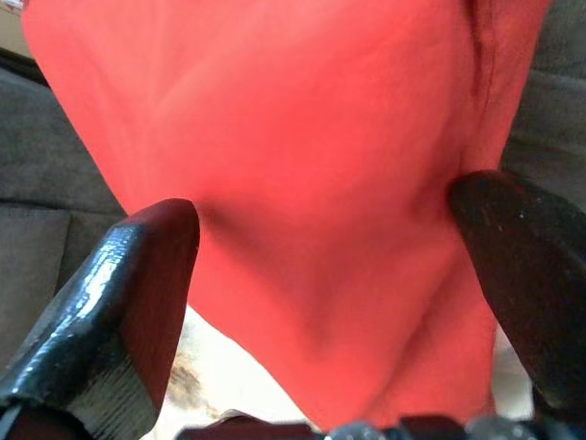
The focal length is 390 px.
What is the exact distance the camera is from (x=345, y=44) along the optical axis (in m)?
0.075

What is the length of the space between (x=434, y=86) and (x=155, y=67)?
0.085 m

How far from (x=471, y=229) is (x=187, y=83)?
8.0 cm

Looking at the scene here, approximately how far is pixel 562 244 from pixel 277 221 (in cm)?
6.0

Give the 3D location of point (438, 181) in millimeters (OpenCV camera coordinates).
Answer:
(34, -9, 92)

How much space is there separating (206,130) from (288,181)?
0.026m

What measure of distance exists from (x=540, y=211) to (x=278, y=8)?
66mm

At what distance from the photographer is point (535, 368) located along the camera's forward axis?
7.2 cm

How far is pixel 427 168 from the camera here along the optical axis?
0.088 metres

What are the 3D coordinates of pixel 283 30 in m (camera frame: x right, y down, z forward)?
(-0.002, -0.040, 0.081)

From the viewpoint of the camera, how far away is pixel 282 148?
9.0 centimetres

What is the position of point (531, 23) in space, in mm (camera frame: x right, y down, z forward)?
(48, -40, 78)

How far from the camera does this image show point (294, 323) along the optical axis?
4.81 inches

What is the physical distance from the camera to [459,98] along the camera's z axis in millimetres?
81

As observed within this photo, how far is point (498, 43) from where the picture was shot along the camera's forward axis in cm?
7.8

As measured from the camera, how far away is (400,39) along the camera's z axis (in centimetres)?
7.3

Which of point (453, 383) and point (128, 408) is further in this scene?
point (453, 383)

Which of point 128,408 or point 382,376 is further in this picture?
point 382,376

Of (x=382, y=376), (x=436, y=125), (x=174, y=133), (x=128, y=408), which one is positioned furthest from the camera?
(x=382, y=376)

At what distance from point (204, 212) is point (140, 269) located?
4.7 cm

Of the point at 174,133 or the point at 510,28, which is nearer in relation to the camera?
the point at 510,28

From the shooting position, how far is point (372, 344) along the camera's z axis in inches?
4.74

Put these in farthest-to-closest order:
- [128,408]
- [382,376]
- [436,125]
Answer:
1. [382,376]
2. [436,125]
3. [128,408]
